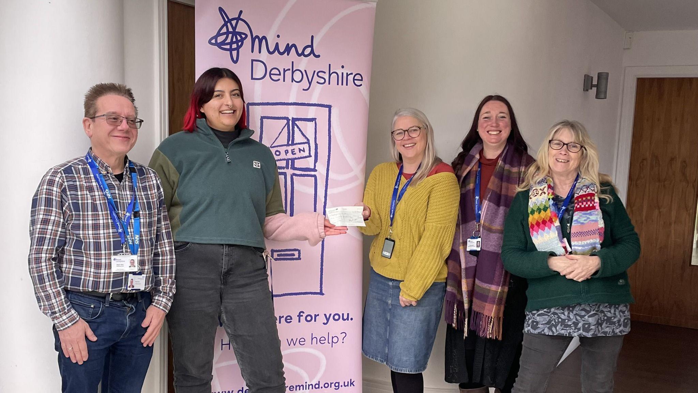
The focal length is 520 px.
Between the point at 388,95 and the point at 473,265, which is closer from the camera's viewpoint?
the point at 473,265

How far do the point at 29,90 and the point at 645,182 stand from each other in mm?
5458

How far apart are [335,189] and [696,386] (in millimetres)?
3106

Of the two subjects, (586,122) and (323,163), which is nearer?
(323,163)

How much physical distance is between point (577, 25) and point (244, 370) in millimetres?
3477

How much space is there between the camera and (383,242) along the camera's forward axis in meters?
2.43

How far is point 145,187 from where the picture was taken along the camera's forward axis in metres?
1.84

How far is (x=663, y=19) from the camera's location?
4684 millimetres

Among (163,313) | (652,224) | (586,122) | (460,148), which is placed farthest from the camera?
(652,224)

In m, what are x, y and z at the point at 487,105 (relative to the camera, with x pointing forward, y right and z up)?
(2.47, 0.66, 0.43)

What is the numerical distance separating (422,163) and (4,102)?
5.51 feet

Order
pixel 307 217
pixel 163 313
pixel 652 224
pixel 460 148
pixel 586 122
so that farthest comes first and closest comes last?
pixel 652 224 > pixel 586 122 > pixel 460 148 > pixel 307 217 > pixel 163 313

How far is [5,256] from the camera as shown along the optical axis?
1942 millimetres

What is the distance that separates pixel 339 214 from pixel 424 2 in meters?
1.61

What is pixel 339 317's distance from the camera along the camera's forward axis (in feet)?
8.44

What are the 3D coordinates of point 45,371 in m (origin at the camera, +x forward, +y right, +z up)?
(1.99, -1.16, -0.67)

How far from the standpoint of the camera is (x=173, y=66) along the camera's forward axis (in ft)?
9.53

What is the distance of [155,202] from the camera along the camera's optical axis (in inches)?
73.2

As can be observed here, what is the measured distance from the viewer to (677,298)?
5.27 m

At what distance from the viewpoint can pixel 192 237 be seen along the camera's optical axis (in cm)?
196

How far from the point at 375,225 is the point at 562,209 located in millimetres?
834

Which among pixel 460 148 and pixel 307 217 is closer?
pixel 307 217

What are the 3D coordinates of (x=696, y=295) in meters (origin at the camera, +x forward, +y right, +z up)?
(5.21, 3.49, -1.00)
